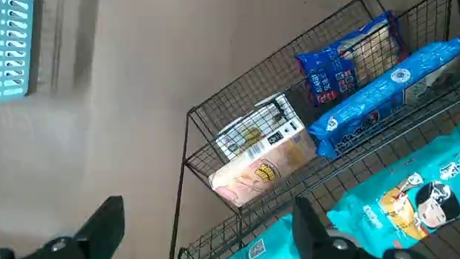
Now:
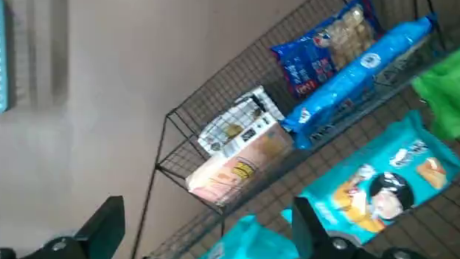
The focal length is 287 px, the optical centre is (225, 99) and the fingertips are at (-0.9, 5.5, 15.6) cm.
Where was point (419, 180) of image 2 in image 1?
out of view
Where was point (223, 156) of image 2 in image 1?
[248, 156]
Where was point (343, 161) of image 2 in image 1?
[386, 169]
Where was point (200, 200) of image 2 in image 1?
[222, 199]
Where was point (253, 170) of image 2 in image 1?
[275, 173]
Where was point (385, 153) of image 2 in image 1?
[432, 163]
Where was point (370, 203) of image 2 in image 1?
[416, 210]
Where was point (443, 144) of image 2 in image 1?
out of view
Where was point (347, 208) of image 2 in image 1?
[395, 213]
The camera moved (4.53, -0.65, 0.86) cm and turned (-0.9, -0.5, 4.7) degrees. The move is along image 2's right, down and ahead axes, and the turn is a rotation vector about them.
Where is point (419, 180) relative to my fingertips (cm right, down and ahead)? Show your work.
Match in image 1: out of view, so can't triangulate
Depth by eye ~ 19.2 cm
Right of the camera ~ 13.2 cm
Down from the camera ~ 5.5 cm
Offset = (right, down, depth) - fingertips = (13.2, 5.5, 19.2) - (-0.9, 5.5, 15.6) = (14.1, 0.0, 3.6) cm
Between the fingers? no
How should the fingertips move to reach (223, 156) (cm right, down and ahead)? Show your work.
Match in image 1: (248, 156)
Lens distortion: small
Without the rotation = (248, 156) rotated by (0.9, 0.5, -4.7) degrees = (255, 149)
Disparity in x = 255 - 223 = 32 px
Pixels from centre = 255 - 225 = 30 px
Depth = (focal length * move right - pixels from centre * move ahead) / disparity = (287 * 4.53 - 30 * 0.86) / 32 = (1300.11 - 25.8) / 32 = 1274.31 / 32 = 39.8 cm
Right of the camera = (x - centre x) * depth / focal length = (223 - 225) * 39.8 / 287 = -0.3 cm
Down from the camera = (y - centre y) * depth / focal length = (156 - 99) * 39.8 / 287 = 7.9 cm
Offset = (right, down, depth) - fingertips = (-0.3, 7.9, 39.8) - (-0.9, 5.5, 15.6) = (0.6, 2.4, 24.2) cm
Between the fingers? no
